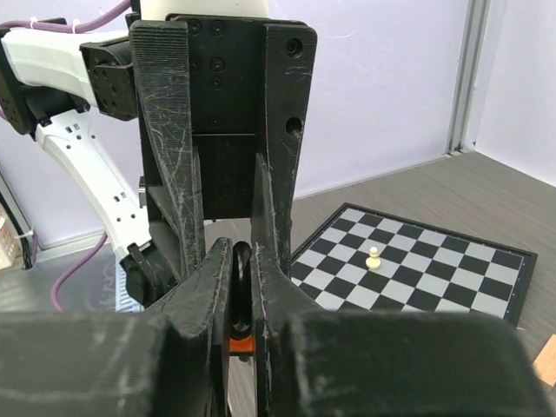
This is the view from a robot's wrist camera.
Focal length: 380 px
The surface at (x=1, y=219) has a depth from the camera of 0.659 metres.
The surface at (x=43, y=147) lies at roughly 0.437 metres from the camera.
Straight-line distance, the surface at (x=396, y=294) to the surface at (x=43, y=147): 0.490 metres.
For the surface at (x=228, y=42) versus the surface at (x=396, y=294), the deeper object is the surface at (x=396, y=294).
Looking through the camera, the surface at (x=393, y=128) is about 0.908 metres away.
For the surface at (x=127, y=224) versus the surface at (x=155, y=74), closer to the camera is the surface at (x=155, y=74).
Measured point to point, the surface at (x=393, y=128) and the surface at (x=155, y=74) are 0.850 metres apart.
